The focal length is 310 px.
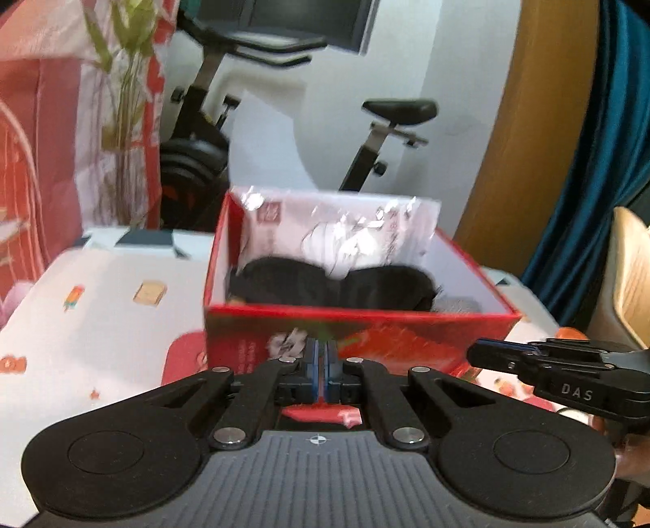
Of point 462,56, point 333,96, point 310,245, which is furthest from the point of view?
point 333,96

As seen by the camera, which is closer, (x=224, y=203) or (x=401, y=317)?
(x=401, y=317)

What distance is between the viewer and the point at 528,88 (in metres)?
0.52

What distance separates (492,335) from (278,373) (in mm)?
252

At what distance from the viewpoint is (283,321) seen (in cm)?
20.1

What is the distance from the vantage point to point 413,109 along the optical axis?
0.77 metres

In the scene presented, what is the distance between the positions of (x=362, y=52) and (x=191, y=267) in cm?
105.5

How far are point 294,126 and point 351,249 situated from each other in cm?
86.9

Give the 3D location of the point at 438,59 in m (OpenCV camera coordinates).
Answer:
(0.462, -0.833, 0.898)

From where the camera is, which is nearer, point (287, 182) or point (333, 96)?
point (287, 182)

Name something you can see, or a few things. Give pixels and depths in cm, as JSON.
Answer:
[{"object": "exercise bike", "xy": [401, 111], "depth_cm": 79.1}, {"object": "white plastic-wrapped packet", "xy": [345, 232], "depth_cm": 38.4}, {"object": "red box", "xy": [358, 341], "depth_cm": 22.5}]

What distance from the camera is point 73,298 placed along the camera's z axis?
0.30 metres

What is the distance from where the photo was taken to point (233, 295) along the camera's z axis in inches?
11.78

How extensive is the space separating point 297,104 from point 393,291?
973mm

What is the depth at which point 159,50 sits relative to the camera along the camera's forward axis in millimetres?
500

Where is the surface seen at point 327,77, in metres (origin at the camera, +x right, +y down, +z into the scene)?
(0.028, -0.747, 0.983)

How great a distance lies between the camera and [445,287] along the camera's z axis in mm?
373

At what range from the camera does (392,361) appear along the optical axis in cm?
25.0
